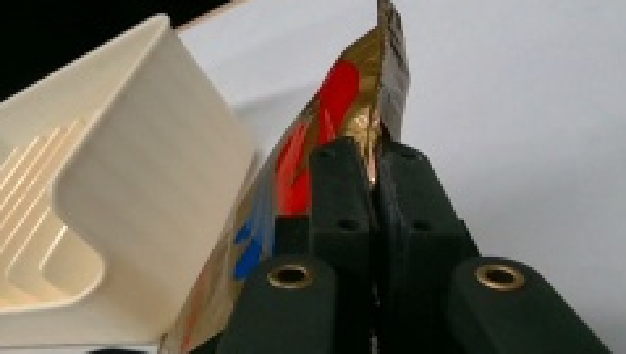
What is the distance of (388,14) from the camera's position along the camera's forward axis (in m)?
0.14

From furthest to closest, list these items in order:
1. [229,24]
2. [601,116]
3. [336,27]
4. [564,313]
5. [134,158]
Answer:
[229,24]
[336,27]
[134,158]
[601,116]
[564,313]

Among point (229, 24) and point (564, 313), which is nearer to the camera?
point (564, 313)

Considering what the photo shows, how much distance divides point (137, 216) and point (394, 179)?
175 millimetres

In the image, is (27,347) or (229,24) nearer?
(27,347)

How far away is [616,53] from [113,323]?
23.4 cm

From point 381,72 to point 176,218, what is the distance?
160mm

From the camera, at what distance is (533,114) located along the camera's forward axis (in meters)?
0.23

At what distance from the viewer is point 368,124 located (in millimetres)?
119

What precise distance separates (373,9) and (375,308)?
31.5 centimetres

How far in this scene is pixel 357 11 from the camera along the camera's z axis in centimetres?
38.1

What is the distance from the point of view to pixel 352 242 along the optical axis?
0.08 metres

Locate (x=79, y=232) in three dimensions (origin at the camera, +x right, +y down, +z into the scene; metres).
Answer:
(-0.089, 0.021, 0.218)

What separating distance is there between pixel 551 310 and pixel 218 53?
1.476 feet

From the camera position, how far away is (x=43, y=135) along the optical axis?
390mm

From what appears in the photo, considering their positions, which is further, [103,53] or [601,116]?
[103,53]

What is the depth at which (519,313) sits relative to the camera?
0.212 ft

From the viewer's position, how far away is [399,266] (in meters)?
0.08

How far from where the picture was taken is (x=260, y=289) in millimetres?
70

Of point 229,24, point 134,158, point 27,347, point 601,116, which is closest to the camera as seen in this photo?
point 601,116

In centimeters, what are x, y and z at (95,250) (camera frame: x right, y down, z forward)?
(-8.5, 2.9, 22.2)

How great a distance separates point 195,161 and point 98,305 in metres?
0.08

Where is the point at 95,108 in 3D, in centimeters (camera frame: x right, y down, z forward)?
(-13.5, -4.2, 35.1)
